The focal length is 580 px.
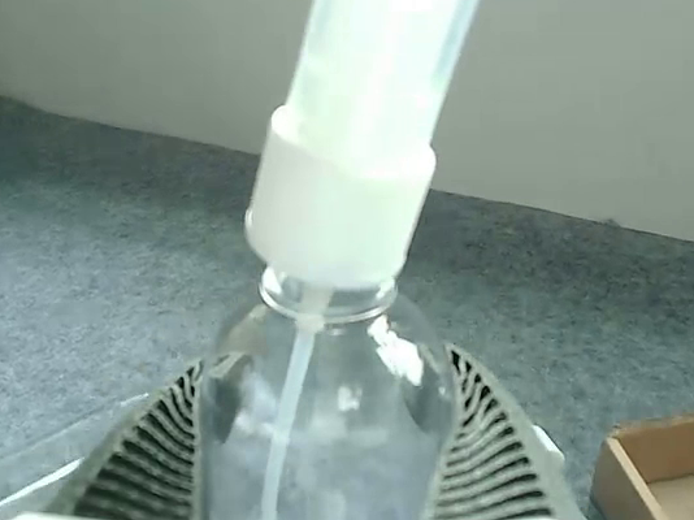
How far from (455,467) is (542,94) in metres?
0.390

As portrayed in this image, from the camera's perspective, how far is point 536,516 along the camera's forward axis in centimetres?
7.7

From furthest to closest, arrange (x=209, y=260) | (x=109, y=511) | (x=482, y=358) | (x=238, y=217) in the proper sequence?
(x=238, y=217) > (x=209, y=260) > (x=482, y=358) > (x=109, y=511)

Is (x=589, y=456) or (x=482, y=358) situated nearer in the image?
(x=589, y=456)

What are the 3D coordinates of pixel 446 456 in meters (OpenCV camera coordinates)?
(0.015, 0.031, 0.093)

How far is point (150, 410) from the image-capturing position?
96 mm

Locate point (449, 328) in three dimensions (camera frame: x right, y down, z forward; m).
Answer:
(0.065, 0.043, 0.375)

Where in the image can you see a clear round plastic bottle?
(329, 450)

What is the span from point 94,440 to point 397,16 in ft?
1.029

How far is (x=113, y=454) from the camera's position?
0.282ft

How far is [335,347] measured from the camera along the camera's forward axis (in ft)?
0.285

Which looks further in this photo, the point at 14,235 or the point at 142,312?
the point at 14,235

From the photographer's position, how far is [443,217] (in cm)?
47.6

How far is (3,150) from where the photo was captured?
0.600m

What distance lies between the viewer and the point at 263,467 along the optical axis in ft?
0.291

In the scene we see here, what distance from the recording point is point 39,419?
0.329 metres

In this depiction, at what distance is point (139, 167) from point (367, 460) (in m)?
0.530

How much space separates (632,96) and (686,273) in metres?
0.128
